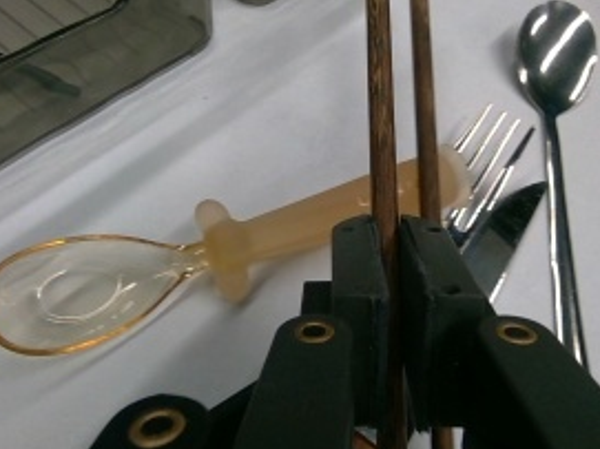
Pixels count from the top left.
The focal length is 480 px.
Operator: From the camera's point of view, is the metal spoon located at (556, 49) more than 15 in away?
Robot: No.
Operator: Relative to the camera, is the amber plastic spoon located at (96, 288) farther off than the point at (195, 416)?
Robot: Yes.
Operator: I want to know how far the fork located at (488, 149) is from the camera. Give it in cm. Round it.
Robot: It's about 17 cm away.
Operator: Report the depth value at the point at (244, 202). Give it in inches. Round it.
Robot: 6 in.
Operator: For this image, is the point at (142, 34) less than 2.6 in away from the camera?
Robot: No.
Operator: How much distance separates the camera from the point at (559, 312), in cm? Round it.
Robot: It's roughly 14 cm from the lens.
